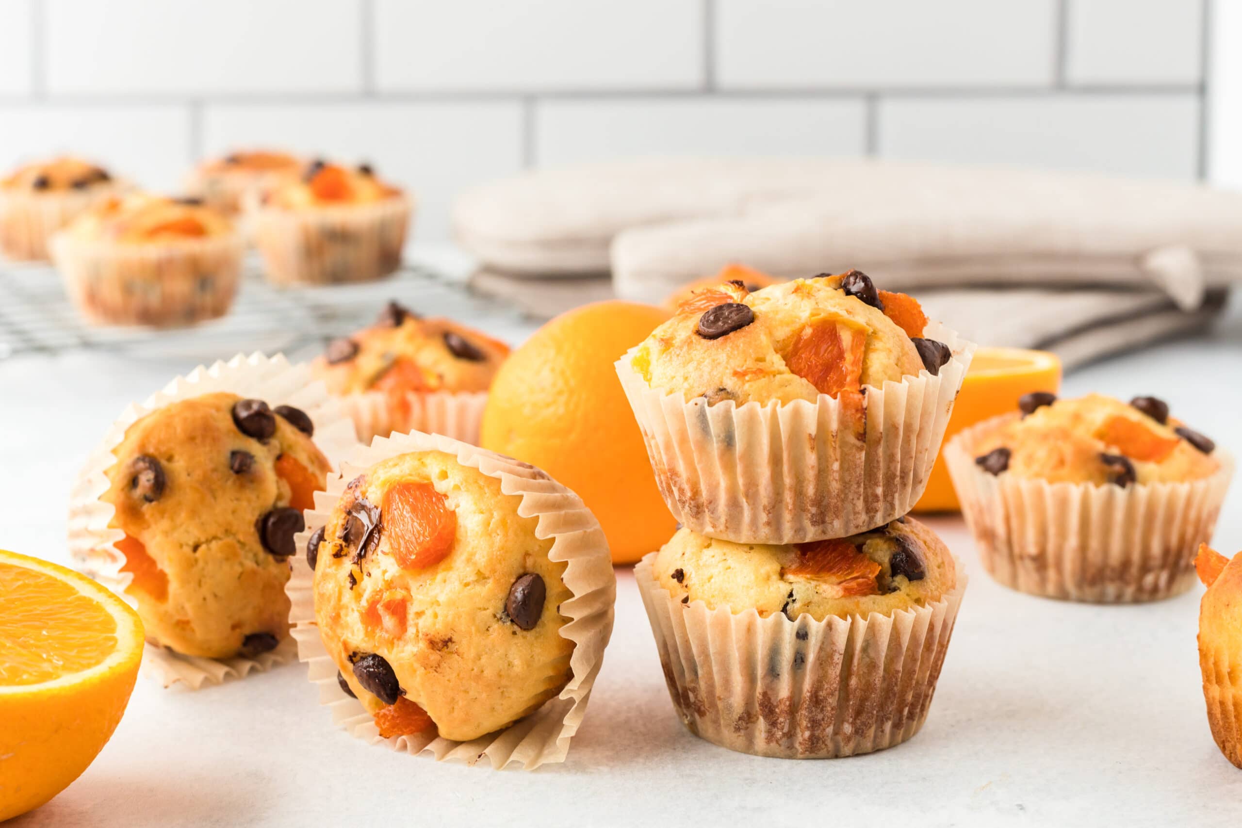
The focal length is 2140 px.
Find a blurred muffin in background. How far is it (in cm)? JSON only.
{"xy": [151, 262], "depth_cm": 84.0}
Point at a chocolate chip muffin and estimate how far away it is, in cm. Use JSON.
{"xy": [438, 600], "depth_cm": 43.3}
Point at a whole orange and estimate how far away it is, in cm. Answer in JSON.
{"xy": [584, 421], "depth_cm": 53.9}
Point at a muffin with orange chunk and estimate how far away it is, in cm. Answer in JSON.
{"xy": [794, 407], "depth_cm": 42.7}
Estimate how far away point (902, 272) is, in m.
0.82
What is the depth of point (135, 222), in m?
0.85
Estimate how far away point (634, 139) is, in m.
1.17
